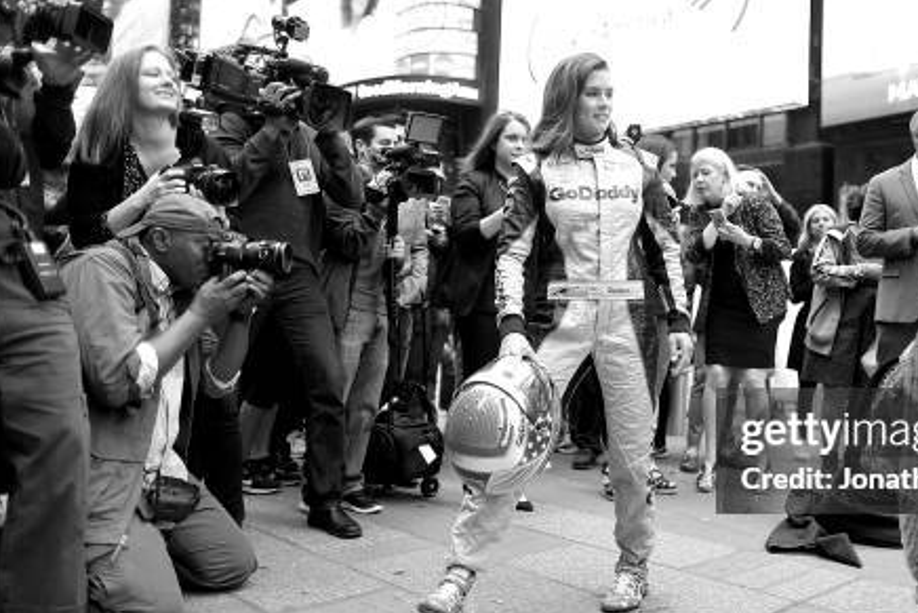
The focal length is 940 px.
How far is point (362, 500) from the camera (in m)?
4.828
